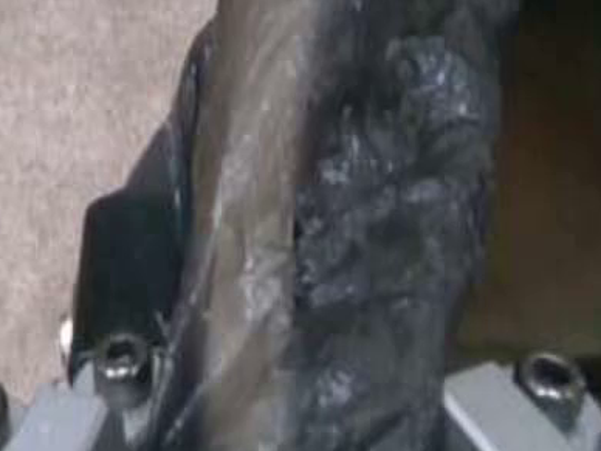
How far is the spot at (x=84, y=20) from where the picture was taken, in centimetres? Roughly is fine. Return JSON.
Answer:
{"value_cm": 76}
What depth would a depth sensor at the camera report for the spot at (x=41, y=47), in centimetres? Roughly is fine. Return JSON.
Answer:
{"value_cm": 73}
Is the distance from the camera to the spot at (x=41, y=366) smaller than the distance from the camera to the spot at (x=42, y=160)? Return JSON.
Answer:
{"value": true}
